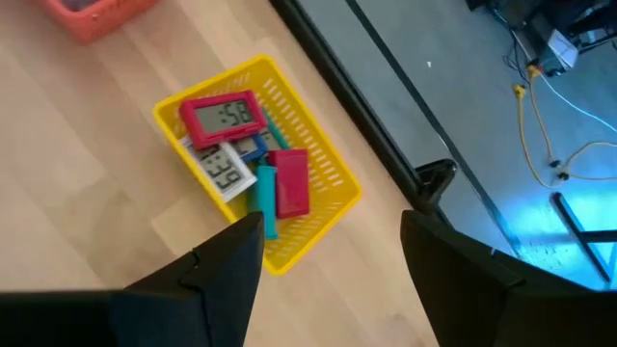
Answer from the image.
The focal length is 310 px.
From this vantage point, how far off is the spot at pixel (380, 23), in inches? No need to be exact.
70 in
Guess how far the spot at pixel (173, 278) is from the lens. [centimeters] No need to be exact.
6 cm
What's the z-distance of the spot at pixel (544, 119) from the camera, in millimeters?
2428 mm
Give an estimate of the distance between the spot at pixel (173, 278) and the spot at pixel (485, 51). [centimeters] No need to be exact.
272 cm
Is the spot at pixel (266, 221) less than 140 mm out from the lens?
nope
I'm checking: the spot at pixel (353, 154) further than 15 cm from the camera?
yep
